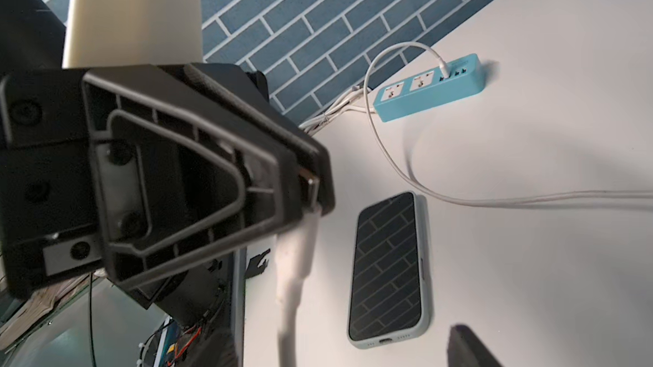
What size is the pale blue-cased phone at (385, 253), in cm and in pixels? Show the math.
Real size ≈ 14.1 cm
Edges: (383, 200), (390, 342)
Size in pixels = √((390 - 383)² + (342 - 200)²) = 142 px
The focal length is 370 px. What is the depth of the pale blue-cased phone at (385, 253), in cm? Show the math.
Distance from the camera = focal length × real size / size in pixels = 370 × 14.1 / 142 = 36.7 cm
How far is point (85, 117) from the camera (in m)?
0.11
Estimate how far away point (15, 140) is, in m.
0.10
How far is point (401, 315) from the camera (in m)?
0.30
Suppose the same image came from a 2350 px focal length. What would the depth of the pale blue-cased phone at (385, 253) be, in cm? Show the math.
Distance from the camera = focal length × real size / size in pixels = 2350 × 14.1 / 142 = 233.3 cm
